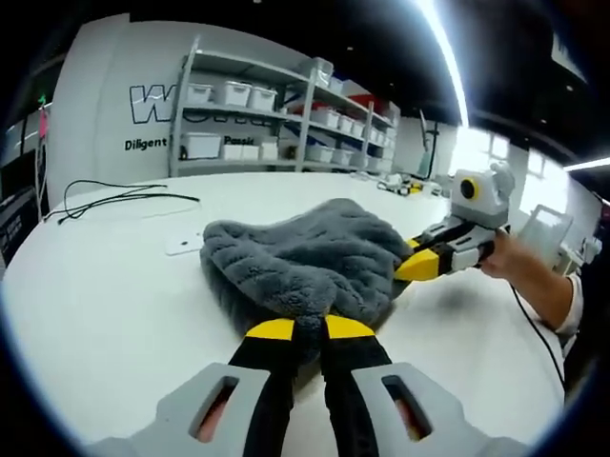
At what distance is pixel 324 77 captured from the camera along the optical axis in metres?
2.260

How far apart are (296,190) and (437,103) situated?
5119 millimetres

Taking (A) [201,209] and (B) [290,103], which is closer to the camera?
(A) [201,209]

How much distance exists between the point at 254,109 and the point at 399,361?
2.179 meters

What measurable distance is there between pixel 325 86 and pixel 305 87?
282 millimetres

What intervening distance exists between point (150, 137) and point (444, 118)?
21.174 feet

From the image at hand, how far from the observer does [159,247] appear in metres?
0.238

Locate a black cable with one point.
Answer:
(119, 198)

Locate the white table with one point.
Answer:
(105, 295)

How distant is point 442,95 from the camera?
304.5cm

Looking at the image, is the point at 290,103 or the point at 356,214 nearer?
the point at 356,214

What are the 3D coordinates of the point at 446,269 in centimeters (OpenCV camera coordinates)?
(14.2, 4.4, 17.0)

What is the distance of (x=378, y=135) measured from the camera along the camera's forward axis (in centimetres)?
378.6

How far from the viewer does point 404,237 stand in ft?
1.362

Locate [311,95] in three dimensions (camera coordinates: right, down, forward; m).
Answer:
(0.031, -1.658, 2.163)

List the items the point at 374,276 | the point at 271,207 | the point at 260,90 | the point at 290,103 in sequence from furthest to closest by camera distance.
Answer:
the point at 290,103
the point at 260,90
the point at 271,207
the point at 374,276

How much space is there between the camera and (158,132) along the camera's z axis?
1583 millimetres

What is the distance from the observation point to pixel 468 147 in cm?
387.9

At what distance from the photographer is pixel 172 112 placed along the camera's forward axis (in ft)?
5.260
